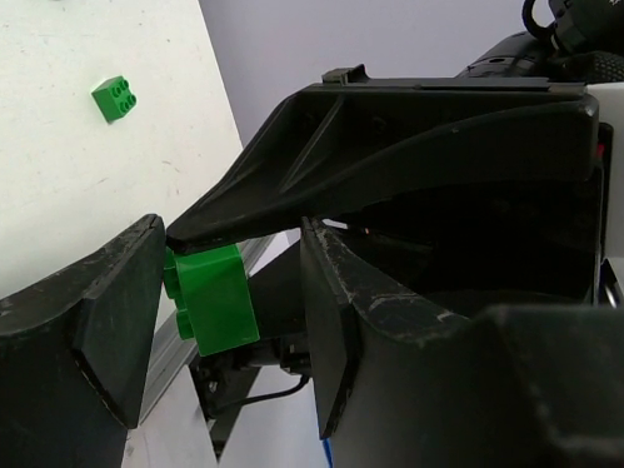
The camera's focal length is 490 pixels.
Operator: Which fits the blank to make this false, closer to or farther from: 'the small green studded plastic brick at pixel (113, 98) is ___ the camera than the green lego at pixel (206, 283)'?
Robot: Closer to
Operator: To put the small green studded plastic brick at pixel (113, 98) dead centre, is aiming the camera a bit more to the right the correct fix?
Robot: No
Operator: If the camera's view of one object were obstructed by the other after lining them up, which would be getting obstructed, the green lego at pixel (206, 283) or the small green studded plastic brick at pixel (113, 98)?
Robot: The small green studded plastic brick
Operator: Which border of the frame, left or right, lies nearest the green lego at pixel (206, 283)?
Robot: Left
